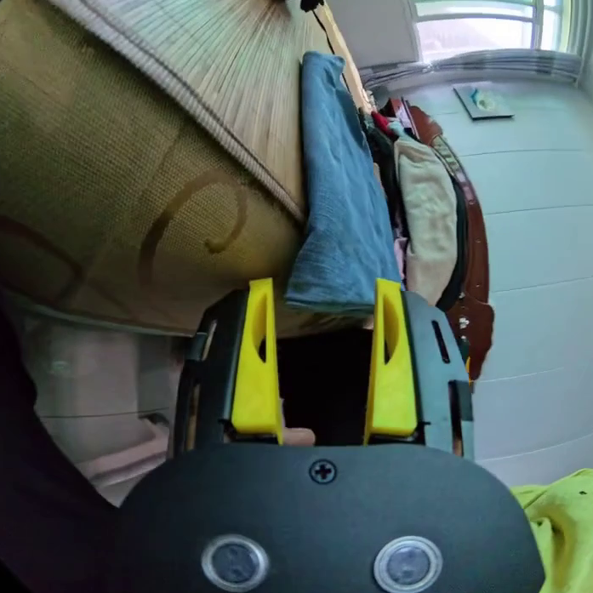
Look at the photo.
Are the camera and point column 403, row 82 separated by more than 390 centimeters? No.
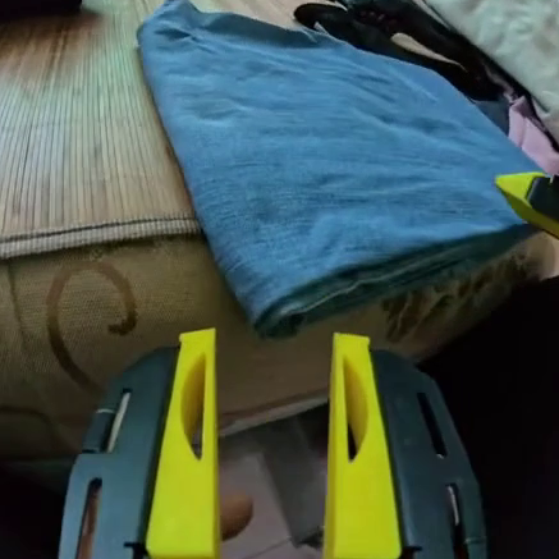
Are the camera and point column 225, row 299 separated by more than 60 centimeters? No.
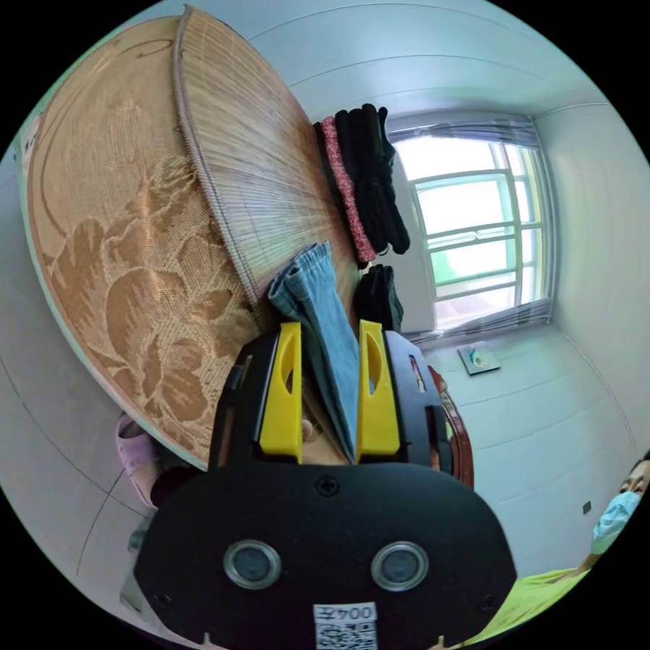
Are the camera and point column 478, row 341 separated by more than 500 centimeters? No.
